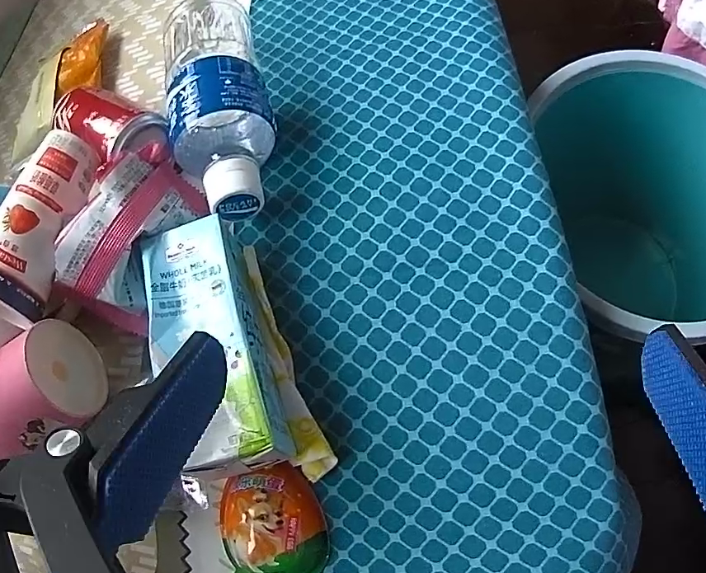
<question>Which of the point at (662, 65) and the point at (232, 385) is at the greater distance from the camera?</question>
<answer>the point at (662, 65)</answer>
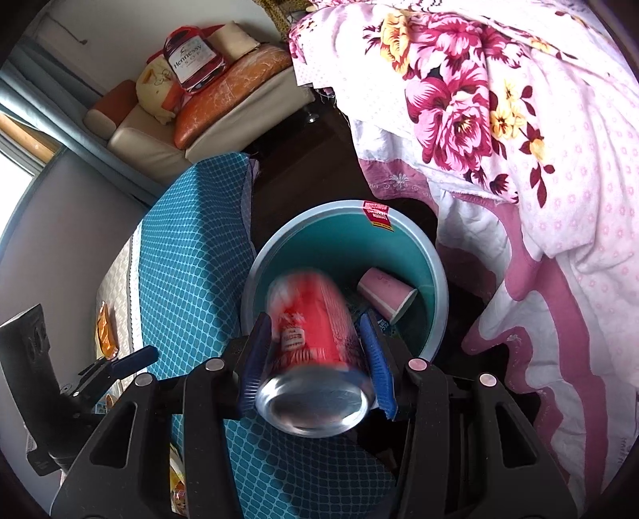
<question>Which of the point at (391, 393) and the point at (357, 71) is at the greater distance from the camera?</question>
<answer>the point at (357, 71)</answer>
